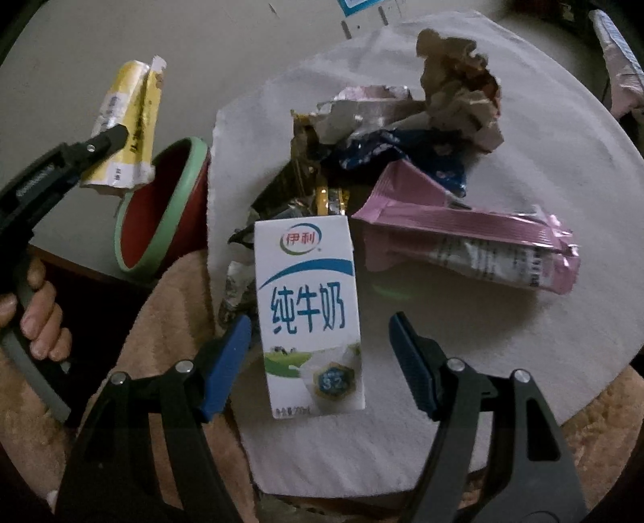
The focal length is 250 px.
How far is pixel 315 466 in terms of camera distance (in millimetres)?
138

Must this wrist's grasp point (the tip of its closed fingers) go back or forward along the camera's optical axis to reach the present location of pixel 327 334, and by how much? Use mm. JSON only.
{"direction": "back", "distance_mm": 21}

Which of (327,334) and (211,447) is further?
(211,447)

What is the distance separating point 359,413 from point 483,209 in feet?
0.554

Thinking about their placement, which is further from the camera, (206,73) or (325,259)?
(206,73)

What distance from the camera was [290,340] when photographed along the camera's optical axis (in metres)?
0.108

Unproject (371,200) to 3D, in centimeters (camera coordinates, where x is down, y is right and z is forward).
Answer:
(-3.3, 3.1, 14.7)

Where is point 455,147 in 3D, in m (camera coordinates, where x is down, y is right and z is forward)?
(-0.084, 0.107, 0.162)

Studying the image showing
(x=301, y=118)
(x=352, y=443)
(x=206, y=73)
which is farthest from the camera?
(x=206, y=73)

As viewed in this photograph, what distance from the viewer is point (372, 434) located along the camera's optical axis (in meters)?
0.133

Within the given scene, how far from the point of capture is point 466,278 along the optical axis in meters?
0.143

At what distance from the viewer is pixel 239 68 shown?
1.417ft

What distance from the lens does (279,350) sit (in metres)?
0.106

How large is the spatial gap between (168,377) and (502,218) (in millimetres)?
162

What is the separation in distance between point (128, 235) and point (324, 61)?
17.35 inches

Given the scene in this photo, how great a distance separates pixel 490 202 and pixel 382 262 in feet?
0.319

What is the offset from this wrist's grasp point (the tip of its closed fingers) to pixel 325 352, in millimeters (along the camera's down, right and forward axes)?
(8, 1, -23)

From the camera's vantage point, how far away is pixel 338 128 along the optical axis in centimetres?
15.3

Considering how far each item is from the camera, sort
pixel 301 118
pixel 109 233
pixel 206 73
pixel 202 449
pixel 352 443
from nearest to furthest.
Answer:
pixel 202 449 → pixel 352 443 → pixel 301 118 → pixel 206 73 → pixel 109 233

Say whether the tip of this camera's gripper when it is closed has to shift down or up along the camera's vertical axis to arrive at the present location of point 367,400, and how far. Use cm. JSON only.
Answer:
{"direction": "down", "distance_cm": 6.3}

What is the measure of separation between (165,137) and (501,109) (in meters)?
0.606

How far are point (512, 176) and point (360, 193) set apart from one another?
0.127 m

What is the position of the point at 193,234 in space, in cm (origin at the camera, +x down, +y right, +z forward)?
(-2.4, -15.8, 28.0)

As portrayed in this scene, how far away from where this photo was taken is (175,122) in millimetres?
428

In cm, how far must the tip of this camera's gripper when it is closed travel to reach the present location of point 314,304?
2.1

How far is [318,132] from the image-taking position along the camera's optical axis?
0.549 ft

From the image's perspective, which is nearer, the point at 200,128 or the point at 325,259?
the point at 325,259
